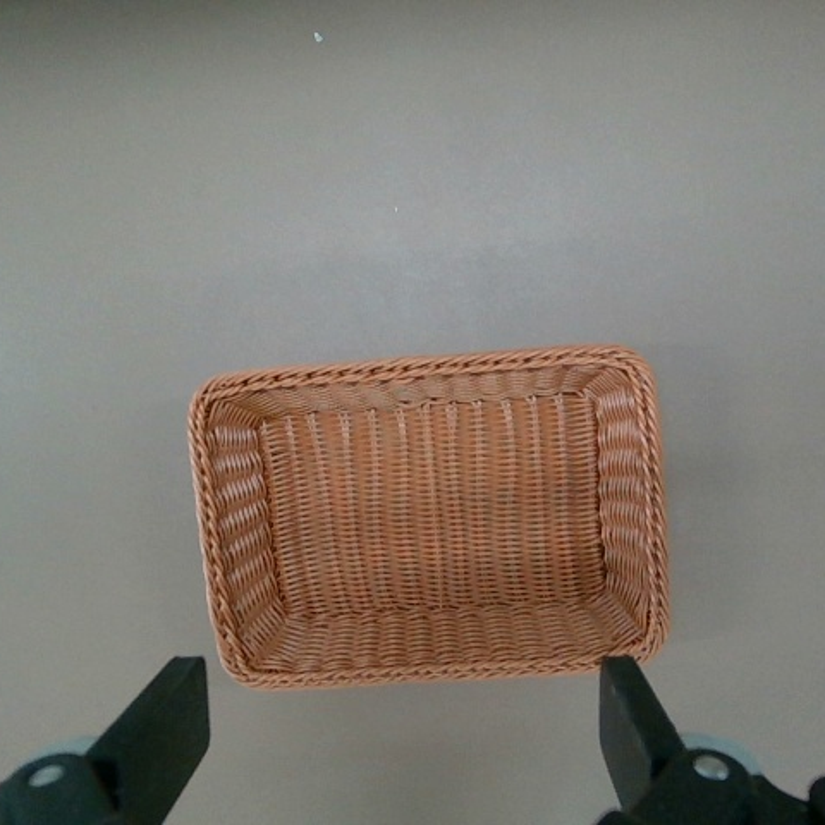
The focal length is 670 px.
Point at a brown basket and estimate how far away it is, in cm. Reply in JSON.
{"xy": [413, 516], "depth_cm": 54.7}
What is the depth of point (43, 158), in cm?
53.9
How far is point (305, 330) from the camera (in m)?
0.544
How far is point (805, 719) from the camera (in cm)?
55.4
